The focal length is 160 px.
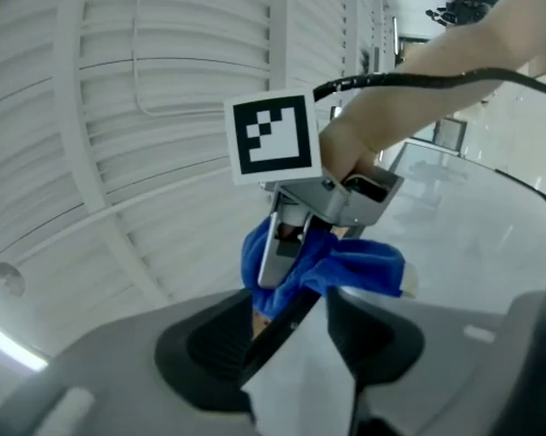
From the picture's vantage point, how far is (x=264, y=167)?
10.8cm

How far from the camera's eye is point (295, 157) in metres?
0.102

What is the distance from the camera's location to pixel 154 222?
3.321 feet

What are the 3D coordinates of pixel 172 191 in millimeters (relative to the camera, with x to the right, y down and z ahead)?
(-700, -182, 1052)

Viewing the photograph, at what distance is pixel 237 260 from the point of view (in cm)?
169.2

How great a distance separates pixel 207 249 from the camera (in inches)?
54.91

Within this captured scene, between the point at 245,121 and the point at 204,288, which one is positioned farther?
the point at 204,288

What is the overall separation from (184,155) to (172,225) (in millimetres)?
508

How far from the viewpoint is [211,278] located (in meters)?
1.511

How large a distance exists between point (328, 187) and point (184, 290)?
1.622m

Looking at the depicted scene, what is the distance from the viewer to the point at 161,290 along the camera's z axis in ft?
3.841

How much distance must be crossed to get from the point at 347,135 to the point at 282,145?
0.065 meters

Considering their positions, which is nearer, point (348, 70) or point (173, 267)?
point (173, 267)

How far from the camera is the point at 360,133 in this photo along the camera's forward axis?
0.120m

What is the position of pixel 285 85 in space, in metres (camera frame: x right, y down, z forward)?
(0.089, -1.081, 1.119)

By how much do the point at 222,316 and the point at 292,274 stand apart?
103 mm

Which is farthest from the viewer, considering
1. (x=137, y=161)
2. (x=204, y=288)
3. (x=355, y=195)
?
(x=204, y=288)
